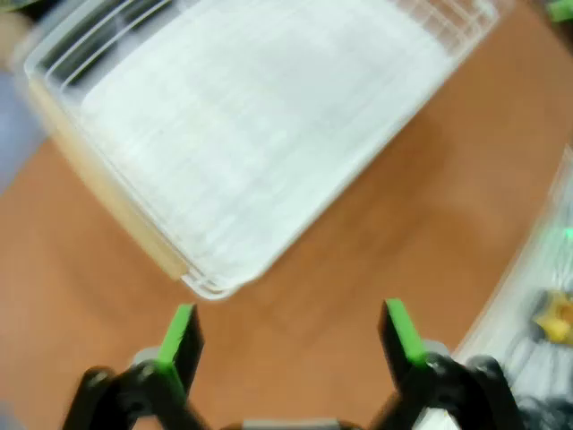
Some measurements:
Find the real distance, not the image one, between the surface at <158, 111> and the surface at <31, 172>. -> A string stretched from the surface at <158, 111> to the surface at <31, 172> would measure 0.201 metres.
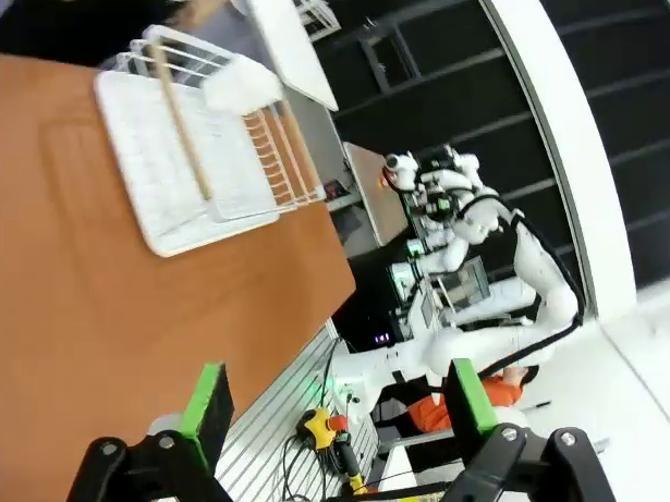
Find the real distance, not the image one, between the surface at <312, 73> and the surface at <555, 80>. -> A string stretched from the surface at <312, 73> to the surface at <555, 80> would measure 3.504 metres.
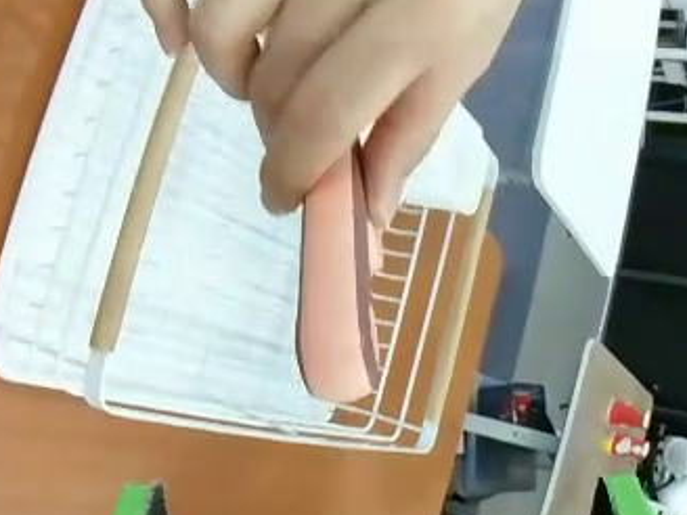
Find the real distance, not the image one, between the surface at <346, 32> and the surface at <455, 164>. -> A string stretched from the surface at <346, 32> to the surface at <455, 164> would measure 0.448 metres.
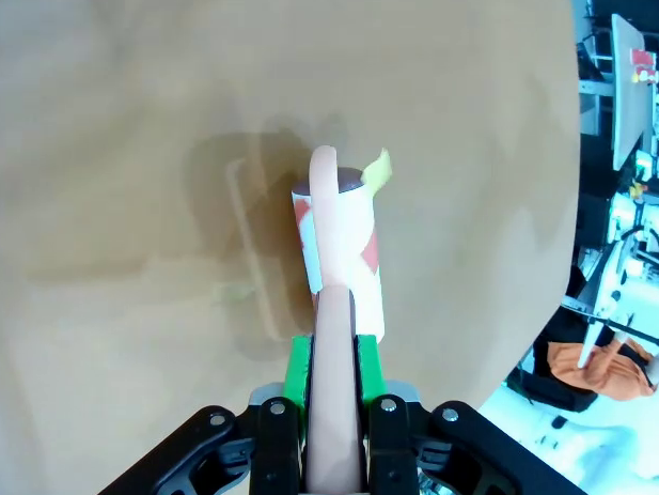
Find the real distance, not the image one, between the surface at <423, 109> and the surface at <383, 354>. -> A string stretched from the surface at <423, 109> to the surface at <383, 354> would measure 0.192 metres.
